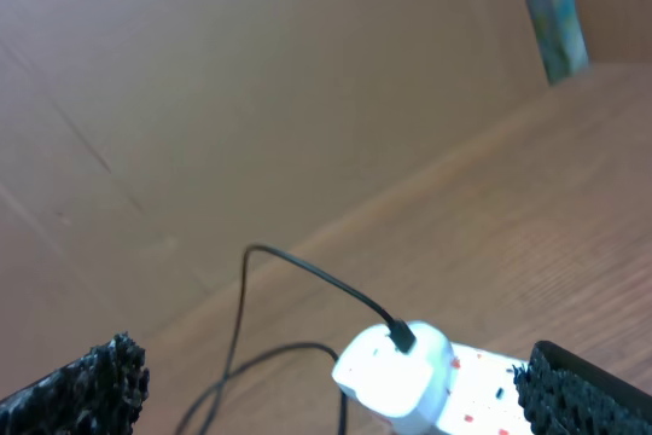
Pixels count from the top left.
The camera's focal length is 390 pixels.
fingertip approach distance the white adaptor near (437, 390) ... 11 centimeters.
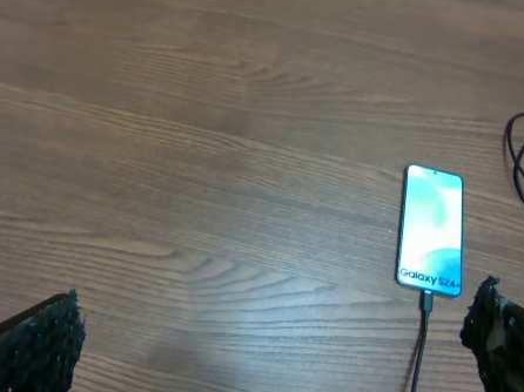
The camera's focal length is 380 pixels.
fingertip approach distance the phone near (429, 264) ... 29 centimeters.
